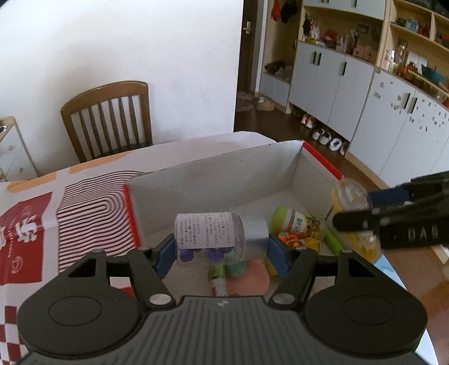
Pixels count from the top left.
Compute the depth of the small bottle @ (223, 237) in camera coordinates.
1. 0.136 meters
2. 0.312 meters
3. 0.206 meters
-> 1. 0.136 meters
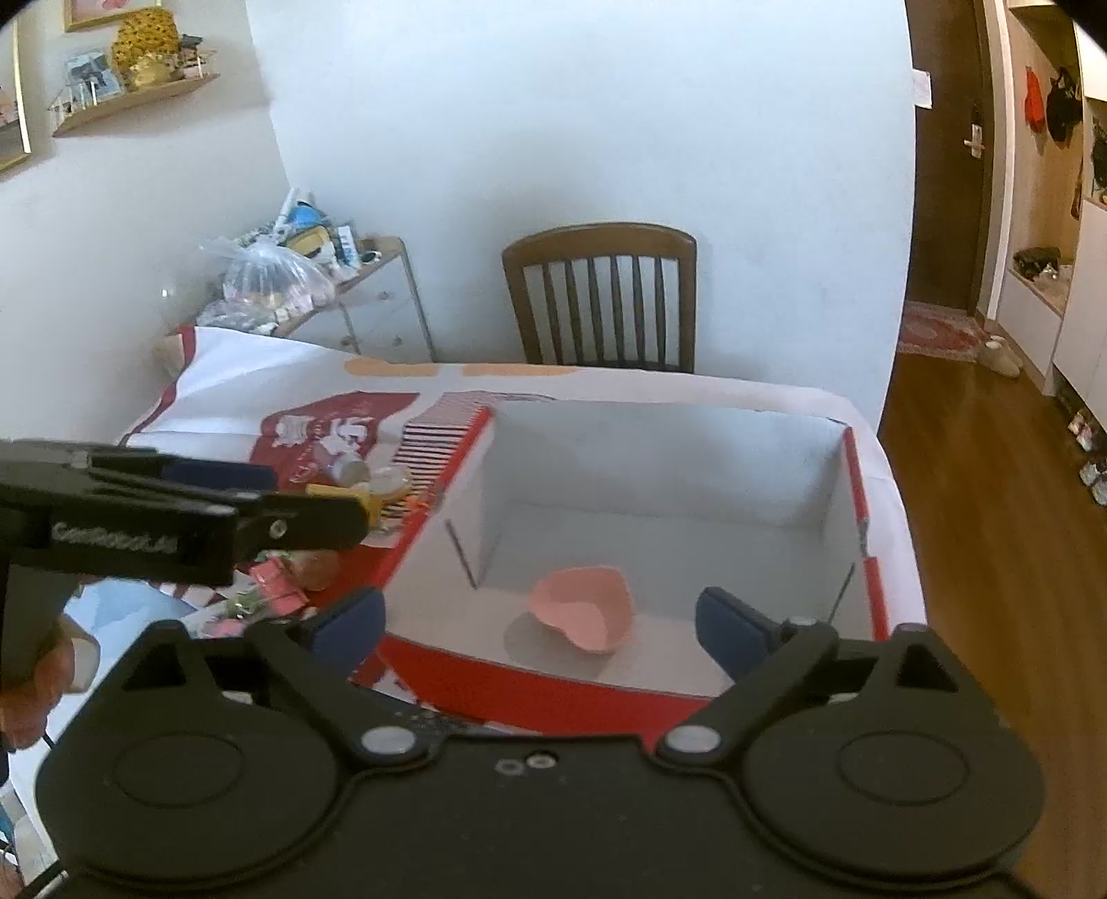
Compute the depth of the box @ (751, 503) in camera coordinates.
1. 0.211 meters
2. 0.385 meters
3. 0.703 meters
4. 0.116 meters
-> 2. 0.385 meters
